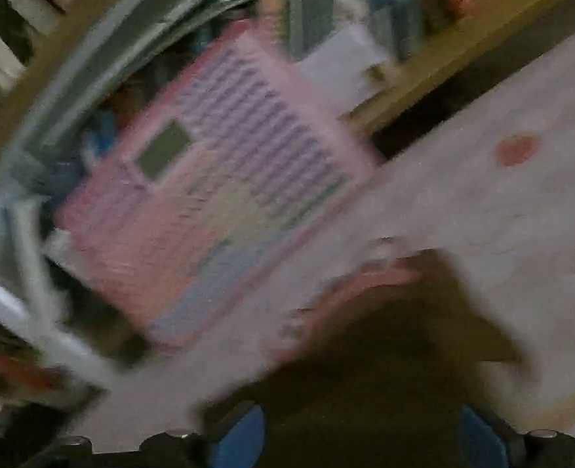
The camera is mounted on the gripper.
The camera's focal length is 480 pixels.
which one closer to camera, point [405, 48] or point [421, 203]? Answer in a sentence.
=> Point [421, 203] is closer.
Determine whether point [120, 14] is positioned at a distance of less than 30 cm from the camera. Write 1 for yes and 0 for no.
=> 0
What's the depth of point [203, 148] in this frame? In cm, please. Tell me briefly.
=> Close to 48.9 cm.
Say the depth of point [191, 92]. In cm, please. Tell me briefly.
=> 48.4 cm from the camera.
